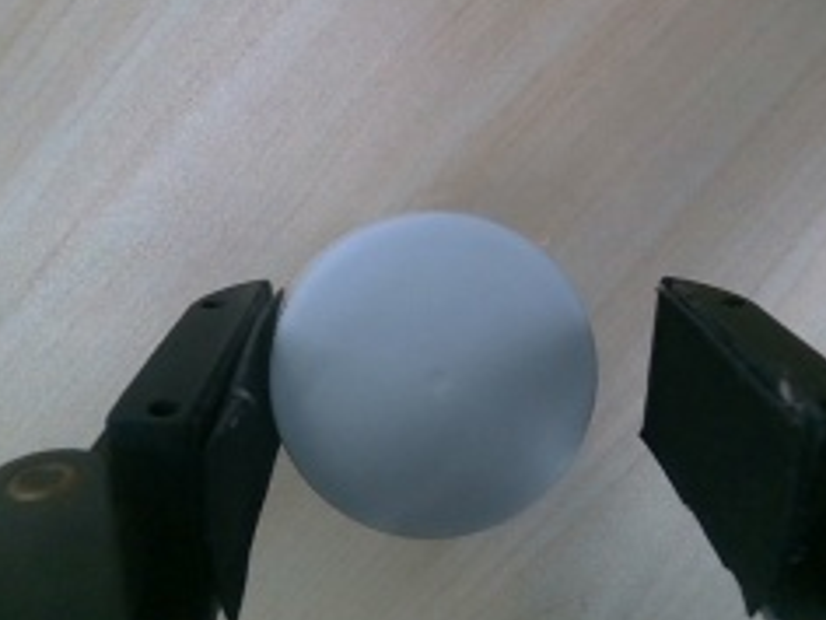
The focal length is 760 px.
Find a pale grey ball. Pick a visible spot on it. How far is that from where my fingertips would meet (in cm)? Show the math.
Where the fingertips would meet: at (461, 331), depth ≈ 11.2 cm
Pale grey ball: at (435, 373), depth ≈ 9.0 cm
Ahead = object depth - fingertip depth = 9.0 - 11.2 = -2.2 cm
Right of the fingertips ≈ -0.5 cm
Down from the fingertips ≈ 0.4 cm
Total distance = √(ahead² + right² + down²) = √((-2.2)² + (-0.5)² + 0.4²) = 2.3 cm
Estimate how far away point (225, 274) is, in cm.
14.2
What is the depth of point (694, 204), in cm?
14.8
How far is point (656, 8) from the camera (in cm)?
14.4
